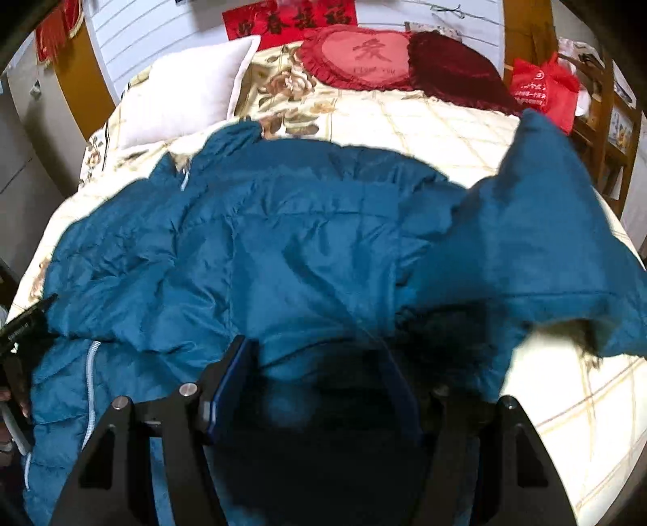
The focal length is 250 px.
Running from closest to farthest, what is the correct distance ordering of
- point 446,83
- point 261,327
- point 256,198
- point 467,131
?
point 261,327 → point 256,198 → point 467,131 → point 446,83

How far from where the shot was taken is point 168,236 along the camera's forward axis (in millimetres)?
173

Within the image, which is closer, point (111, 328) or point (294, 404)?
point (294, 404)

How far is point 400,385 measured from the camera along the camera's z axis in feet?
0.269

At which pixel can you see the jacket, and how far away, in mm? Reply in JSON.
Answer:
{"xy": [263, 243], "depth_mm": 154}

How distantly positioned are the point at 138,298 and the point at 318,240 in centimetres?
13.2

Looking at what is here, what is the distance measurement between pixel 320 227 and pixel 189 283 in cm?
9.1

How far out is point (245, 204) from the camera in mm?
173

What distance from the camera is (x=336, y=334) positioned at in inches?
4.92

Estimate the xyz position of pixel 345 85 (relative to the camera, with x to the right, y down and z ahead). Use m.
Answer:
(0.112, -0.633, 0.637)

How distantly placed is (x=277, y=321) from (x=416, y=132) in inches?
14.04

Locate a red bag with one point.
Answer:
(541, 89)

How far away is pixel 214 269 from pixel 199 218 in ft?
0.178

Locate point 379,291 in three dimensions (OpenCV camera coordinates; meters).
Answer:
(0.036, 0.008, 0.131)

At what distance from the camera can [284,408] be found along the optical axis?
108mm

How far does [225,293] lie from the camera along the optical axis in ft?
0.473

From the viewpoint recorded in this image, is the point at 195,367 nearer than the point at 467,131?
Yes

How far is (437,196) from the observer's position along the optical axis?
0.523 feet

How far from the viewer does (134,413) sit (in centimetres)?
5.9

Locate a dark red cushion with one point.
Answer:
[456, 69]
